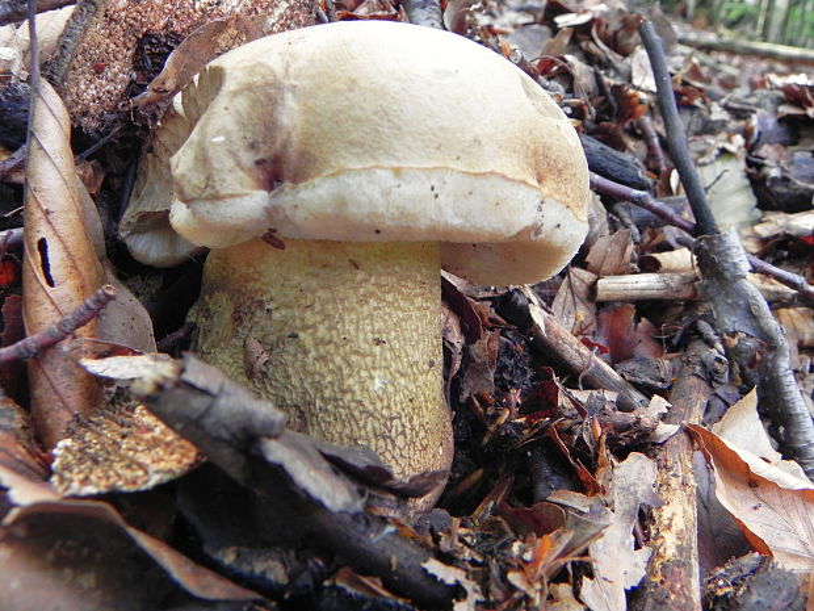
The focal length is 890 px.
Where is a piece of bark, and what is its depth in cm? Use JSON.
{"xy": [675, 288], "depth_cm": 33.3}
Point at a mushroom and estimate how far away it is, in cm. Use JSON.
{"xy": [364, 218], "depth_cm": 18.5}
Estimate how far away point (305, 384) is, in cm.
21.5
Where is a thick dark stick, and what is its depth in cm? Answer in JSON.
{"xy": [676, 130], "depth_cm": 36.1}
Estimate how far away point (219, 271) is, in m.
0.228
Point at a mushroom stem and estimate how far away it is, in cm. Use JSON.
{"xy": [336, 339], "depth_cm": 21.5}
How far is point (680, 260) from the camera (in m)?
0.349
